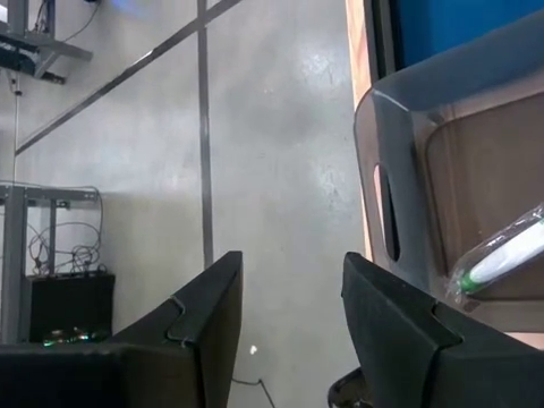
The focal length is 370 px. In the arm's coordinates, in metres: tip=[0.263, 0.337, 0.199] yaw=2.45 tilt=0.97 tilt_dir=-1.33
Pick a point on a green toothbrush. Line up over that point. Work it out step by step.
Green toothbrush: pixel (543, 227)
Spot straight below the gripper: (501, 269)
Error right in the image: about 0.024 m
Error up in the image: about 0.023 m
Image right, in the arm's axes = (cos(yaw), sin(yaw)) = (cos(2.45), sin(2.45)) = (-0.770, 0.638)
Image up, in the arm's axes = (-sin(yaw), cos(yaw)) = (-0.638, -0.770)
Move = error right * image right + error up * image up = 0.024 * (-0.770, 0.638) + 0.023 * (-0.638, -0.770) = (-0.033, -0.002) m
Goal = tip + move = (0.263, 0.337) + (-0.033, -0.002) = (0.230, 0.335) m
Length of the move = sqrt((-0.033)^2 + (-0.002)^2) = 0.033 m
Lined up before the move (within 0.02 m)? 0.033 >= 0.02, so no
